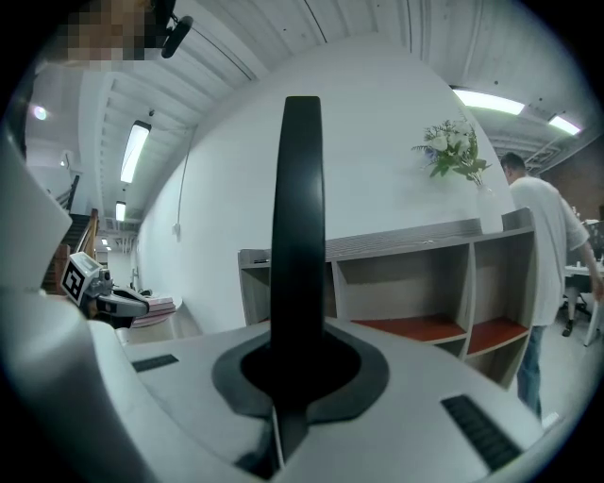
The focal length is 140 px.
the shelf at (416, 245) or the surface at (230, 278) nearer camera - the shelf at (416, 245)
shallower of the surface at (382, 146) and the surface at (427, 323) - the surface at (427, 323)
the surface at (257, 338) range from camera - 3 inches
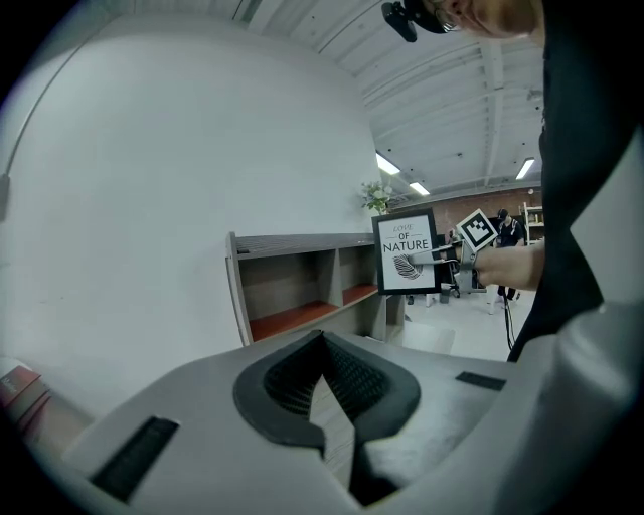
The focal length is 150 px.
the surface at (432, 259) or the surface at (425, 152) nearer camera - the surface at (432, 259)
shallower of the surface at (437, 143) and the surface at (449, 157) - the surface at (437, 143)
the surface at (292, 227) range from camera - 21 inches
